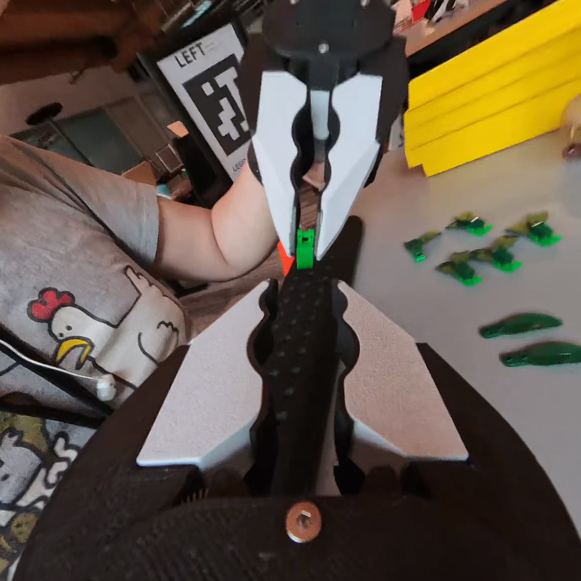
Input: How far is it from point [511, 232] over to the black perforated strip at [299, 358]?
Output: 230 mm.
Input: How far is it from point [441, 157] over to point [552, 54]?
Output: 143 mm.
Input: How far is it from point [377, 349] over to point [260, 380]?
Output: 36 mm.
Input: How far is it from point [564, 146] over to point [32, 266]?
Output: 550 mm.
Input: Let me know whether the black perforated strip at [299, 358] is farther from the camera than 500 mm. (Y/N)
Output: N.
